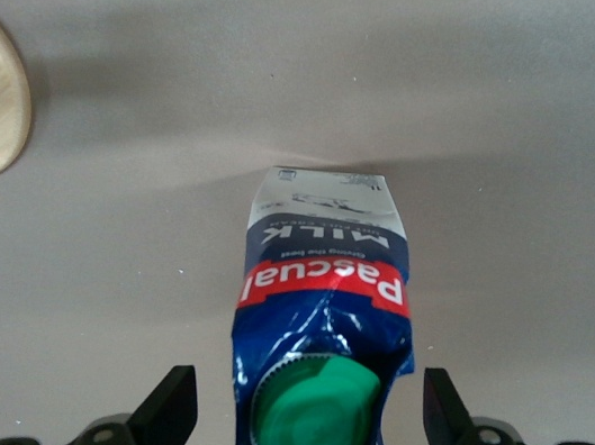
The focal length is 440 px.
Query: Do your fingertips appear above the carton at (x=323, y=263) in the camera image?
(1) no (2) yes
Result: 1
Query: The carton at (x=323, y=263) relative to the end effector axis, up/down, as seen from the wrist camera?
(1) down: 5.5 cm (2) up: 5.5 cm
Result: 2
